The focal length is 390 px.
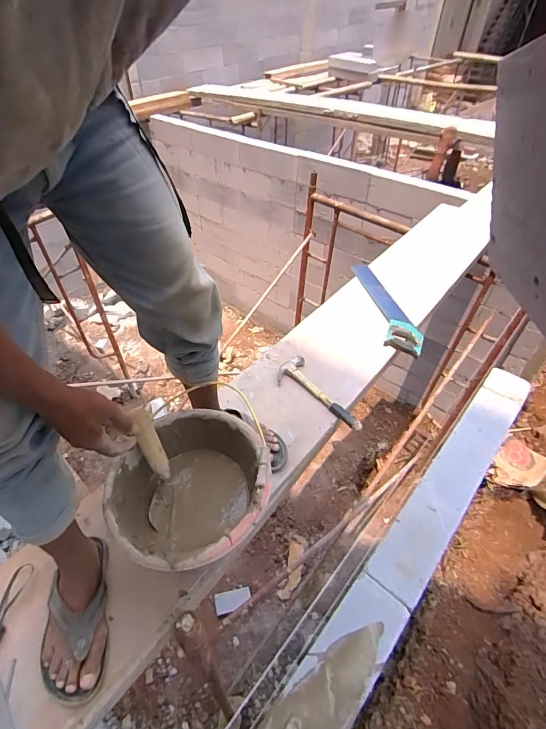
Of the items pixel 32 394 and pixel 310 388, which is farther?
pixel 310 388

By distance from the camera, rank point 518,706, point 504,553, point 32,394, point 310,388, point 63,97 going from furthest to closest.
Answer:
point 504,553 → point 518,706 → point 310,388 → point 32,394 → point 63,97

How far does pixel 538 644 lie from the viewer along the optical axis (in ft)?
5.690

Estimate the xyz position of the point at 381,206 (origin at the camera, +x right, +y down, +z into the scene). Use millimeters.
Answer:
(715, -1059, 2591)

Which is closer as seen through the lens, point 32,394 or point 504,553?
point 32,394

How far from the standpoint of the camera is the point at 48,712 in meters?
0.565

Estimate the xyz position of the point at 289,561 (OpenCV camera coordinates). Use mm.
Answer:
(85, 1135, 2274)

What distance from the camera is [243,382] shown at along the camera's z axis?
1108mm

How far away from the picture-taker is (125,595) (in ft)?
2.241

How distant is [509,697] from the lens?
161.0 centimetres

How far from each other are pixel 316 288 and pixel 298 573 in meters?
1.814

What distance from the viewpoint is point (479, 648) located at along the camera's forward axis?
1857 mm

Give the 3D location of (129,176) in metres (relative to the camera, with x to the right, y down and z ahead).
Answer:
(-0.178, -0.232, 0.461)

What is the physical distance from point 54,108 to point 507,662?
2.356m

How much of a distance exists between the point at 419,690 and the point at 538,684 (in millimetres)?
477

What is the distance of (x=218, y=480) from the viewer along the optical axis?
2.538ft

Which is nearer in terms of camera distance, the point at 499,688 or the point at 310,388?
the point at 310,388

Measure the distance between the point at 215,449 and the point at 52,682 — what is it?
43.9 centimetres

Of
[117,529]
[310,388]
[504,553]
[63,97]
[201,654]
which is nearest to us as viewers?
[63,97]

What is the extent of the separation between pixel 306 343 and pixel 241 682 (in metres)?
1.742

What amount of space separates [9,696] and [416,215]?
266.0 centimetres

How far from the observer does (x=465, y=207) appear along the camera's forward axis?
1.981 m

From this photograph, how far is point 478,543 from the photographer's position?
2346 mm
